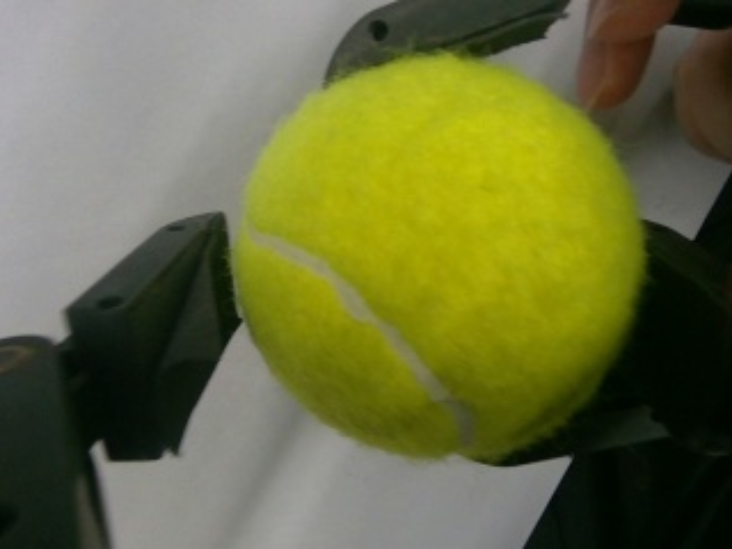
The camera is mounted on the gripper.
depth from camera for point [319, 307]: Roughly 7.3 centimeters.
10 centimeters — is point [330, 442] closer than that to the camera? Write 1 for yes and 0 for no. 0
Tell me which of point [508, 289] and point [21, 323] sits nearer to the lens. Point [508, 289].
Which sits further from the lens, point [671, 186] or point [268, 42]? Point [671, 186].
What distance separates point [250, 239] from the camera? Roughly 8.0 centimeters.
